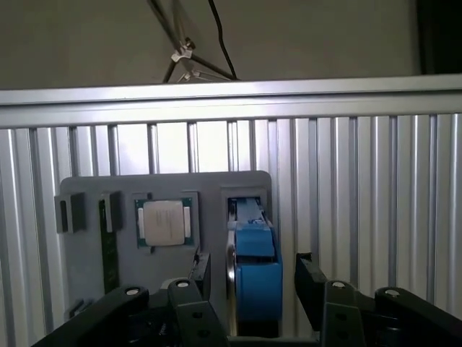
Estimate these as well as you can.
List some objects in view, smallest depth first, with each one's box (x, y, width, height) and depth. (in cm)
- blue plastic device: [229, 198, 53, 124], 12.6 cm
- gray plastic tray: [56, 171, 216, 155], 26.1 cm
- green ram module: [99, 200, 21, 94], 26.2 cm

